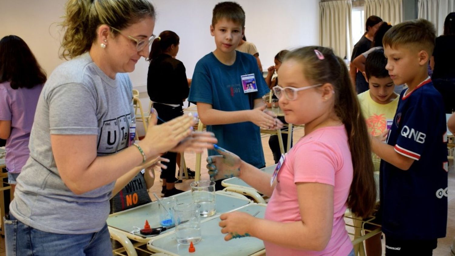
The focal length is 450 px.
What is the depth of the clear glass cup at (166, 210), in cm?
198.8
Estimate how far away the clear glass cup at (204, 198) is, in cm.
206.1
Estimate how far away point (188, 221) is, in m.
1.729
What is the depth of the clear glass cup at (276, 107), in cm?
482.8
